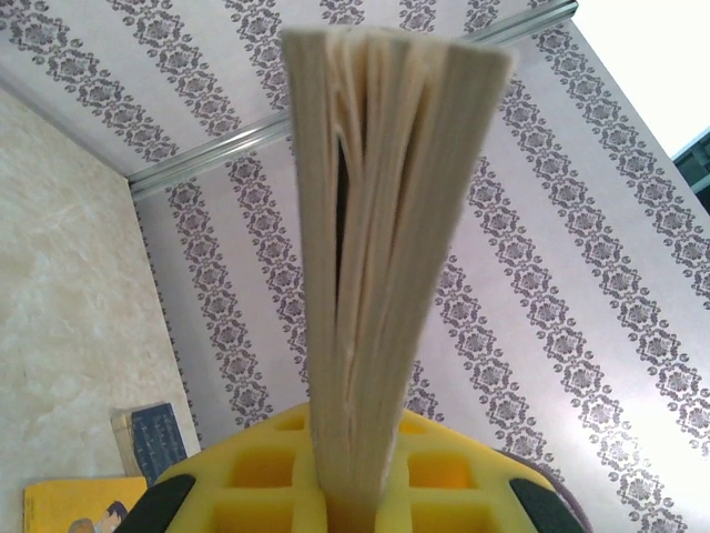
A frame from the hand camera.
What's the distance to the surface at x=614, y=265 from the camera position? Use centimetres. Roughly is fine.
about 75 centimetres
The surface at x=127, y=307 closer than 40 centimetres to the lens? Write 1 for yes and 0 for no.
0
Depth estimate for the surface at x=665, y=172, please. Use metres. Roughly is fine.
about 0.78 metres
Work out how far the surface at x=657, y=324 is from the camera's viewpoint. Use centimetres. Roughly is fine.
about 72 centimetres
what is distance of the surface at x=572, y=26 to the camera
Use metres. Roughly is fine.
about 0.87 metres
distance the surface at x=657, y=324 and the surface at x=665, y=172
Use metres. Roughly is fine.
about 0.28 metres
